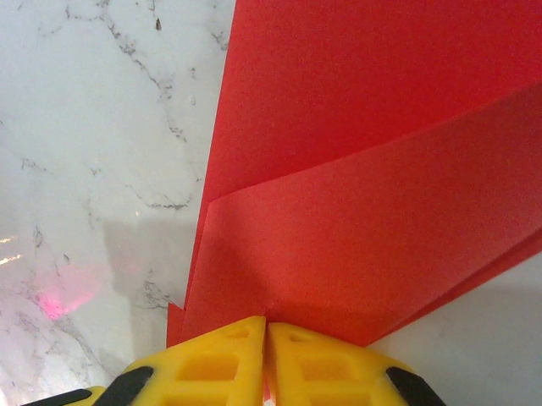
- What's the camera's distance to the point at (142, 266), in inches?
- About 5 in.
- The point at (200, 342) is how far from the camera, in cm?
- About 7 cm.
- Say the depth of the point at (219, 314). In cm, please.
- About 10 cm.
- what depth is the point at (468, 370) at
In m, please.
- About 0.07 m.
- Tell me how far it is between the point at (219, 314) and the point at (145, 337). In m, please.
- About 0.05 m.
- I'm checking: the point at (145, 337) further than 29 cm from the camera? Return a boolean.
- False
